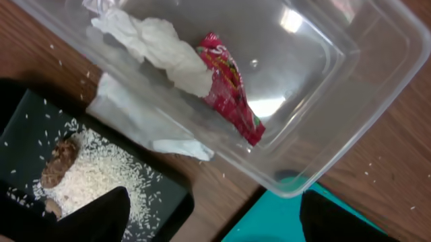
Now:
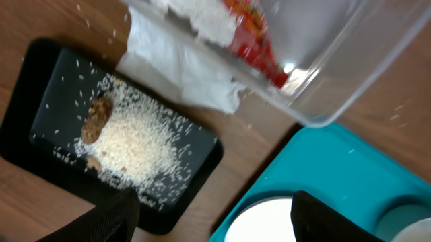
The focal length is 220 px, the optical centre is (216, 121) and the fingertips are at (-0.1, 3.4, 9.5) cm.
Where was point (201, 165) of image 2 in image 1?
[171, 214]
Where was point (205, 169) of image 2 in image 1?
[174, 219]
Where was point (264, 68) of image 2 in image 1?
[240, 124]
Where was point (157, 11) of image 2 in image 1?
[133, 62]
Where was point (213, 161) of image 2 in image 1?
[184, 212]
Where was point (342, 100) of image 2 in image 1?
[319, 165]
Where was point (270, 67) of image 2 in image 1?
[245, 122]
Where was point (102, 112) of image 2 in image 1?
[66, 156]
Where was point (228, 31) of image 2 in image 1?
[205, 85]
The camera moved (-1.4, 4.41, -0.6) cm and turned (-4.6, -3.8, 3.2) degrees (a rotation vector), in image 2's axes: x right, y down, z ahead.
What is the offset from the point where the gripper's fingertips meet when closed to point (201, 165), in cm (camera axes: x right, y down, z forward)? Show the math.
Match in image 1: (171, 214)
Lens distortion: small
Without the rotation = (171, 214) rotated by (4.6, 3.8, -3.2) degrees = (192, 195)
Disparity in y = 195 − 165 = 30 px
Pixels from centre = 195 − 121 = 74 px
Depth = (focal length × move down − pixels from centre × move ahead) / disparity = (220 × 4.41 − 74 × (-0.6)) / 30 = (970.2 − (-44.4)) / 30 = 1014.6 / 30 = 33.8 cm
Right of the camera = (x − centre x) × depth / focal length = (201 − 216) × 33.8 / 220 = -2.3 cm
Down from the camera = (y − centre y) × depth / focal length = (165 − 121) × 33.8 / 220 = 6.8 cm
Offset = (right, down, depth) − fingertips = (-2.3, 6.8, 33.8) − (-0.1, 3.4, 9.5) = (-2.2, 3.4, 24.3) cm
Between the fingers? no
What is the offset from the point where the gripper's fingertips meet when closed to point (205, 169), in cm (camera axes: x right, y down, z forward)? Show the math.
Match in image 1: (174, 219)
Lens distortion: small
Without the rotation = (174, 219) rotated by (4.6, 3.8, -3.2) degrees = (195, 199)
Disparity in y = 199 − 169 = 30 px
Pixels from centre = 199 − 121 = 78 px
Depth = (focal length × move down − pixels from centre × move ahead) / disparity = (220 × 4.41 − 78 × (-0.6)) / 30 = (970.2 − (-46.8)) / 30 = 1017 / 30 = 33.9 cm
Right of the camera = (x − centre x) × depth / focal length = (205 − 216) × 33.9 / 220 = -1.7 cm
Down from the camera = (y − centre y) × depth / focal length = (169 − 121) × 33.9 / 220 = 7.4 cm
Offset = (right, down, depth) − fingertips = (-1.7, 7.4, 33.9) − (-0.1, 3.4, 9.5) = (-1.6, 4.0, 24.4) cm
Between the fingers? no
